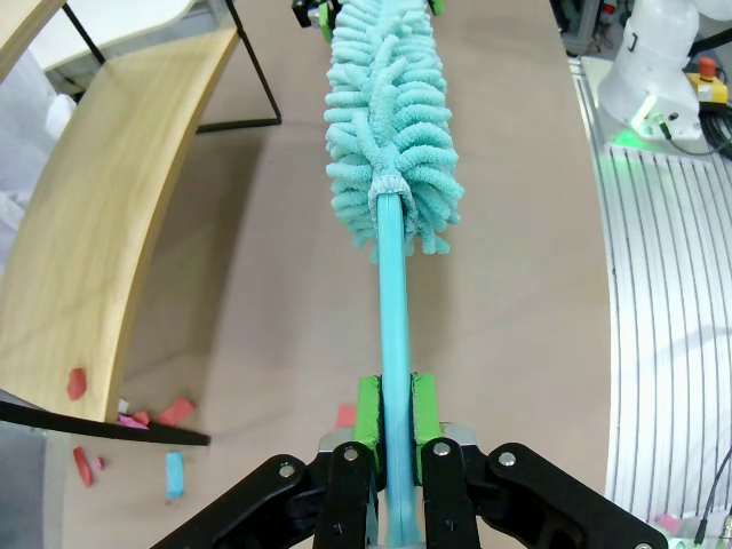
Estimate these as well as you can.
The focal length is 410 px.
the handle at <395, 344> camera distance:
13.6 centimeters
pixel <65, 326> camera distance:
26.3 centimeters
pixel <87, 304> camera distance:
26.6 centimeters
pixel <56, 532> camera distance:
34.9 centimeters
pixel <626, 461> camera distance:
43.6 centimeters
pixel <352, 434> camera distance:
11.9 centimeters
